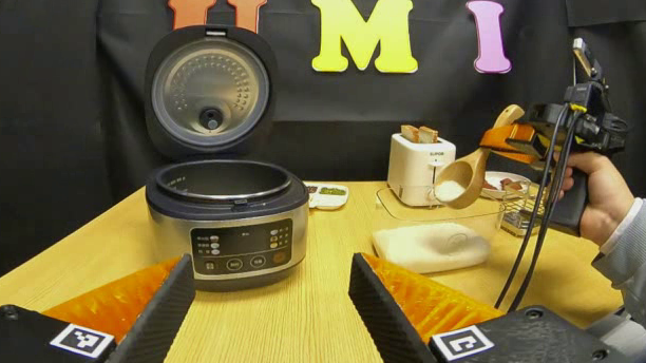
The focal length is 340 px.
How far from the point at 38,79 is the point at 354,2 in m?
0.976

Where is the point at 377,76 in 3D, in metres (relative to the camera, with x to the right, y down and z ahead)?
(0.173, -0.359, 0.981)

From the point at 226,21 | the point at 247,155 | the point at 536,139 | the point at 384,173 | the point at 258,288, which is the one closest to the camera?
the point at 536,139

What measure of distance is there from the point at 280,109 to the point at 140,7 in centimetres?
58.5

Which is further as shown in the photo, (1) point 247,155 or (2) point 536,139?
(1) point 247,155

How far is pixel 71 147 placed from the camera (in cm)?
79.1

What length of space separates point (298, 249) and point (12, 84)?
81.8cm

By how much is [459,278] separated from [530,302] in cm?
12.6

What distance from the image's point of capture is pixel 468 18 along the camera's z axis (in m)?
0.922

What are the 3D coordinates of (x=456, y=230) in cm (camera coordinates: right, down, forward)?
(24.3, 11.1, 58.3)

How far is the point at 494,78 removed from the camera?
97.1cm

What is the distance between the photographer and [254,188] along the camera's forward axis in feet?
1.764

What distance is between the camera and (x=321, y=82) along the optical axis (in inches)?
37.93

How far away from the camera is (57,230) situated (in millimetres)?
770

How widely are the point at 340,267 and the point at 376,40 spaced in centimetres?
78.0

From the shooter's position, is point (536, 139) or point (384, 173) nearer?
point (536, 139)

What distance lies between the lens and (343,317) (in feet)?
1.304

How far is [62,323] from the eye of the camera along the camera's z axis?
0.073 m

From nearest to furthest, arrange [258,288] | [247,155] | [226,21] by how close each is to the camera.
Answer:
[258,288] → [247,155] → [226,21]

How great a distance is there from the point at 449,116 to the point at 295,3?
0.634m

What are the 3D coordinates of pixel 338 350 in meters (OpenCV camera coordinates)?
(0.022, 0.218, 0.335)

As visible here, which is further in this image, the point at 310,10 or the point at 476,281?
the point at 310,10

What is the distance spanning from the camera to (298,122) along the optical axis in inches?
38.92
